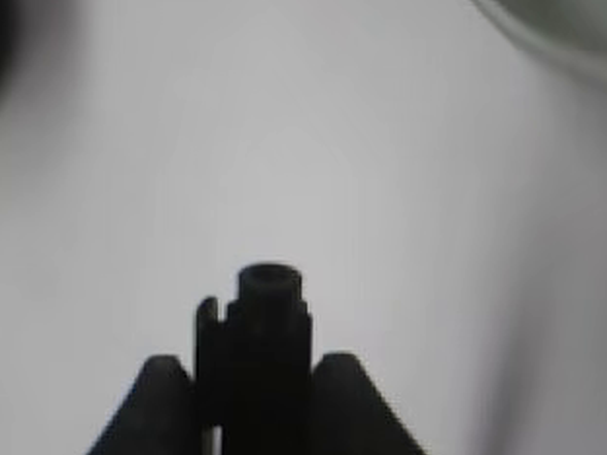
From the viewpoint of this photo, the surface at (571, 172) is 9 inches away.
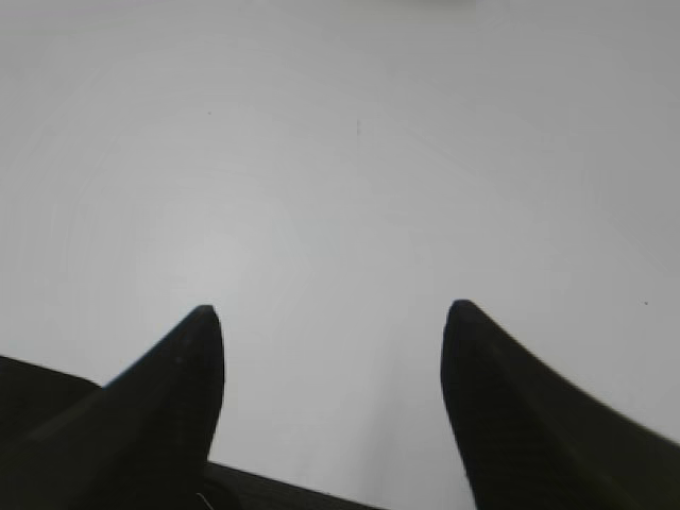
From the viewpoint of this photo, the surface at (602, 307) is 13 inches away.
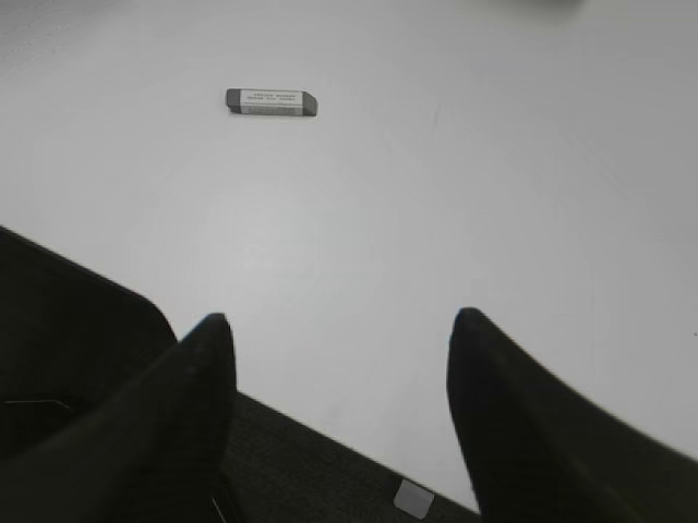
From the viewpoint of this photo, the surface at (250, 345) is 12 inches away.
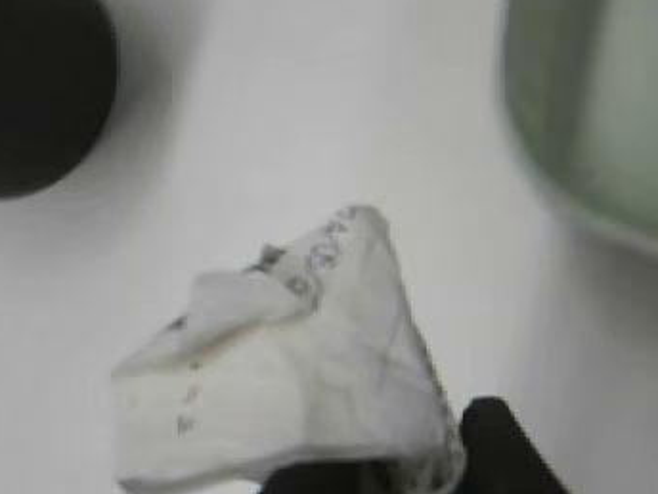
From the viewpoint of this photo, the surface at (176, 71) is 12 inches away.
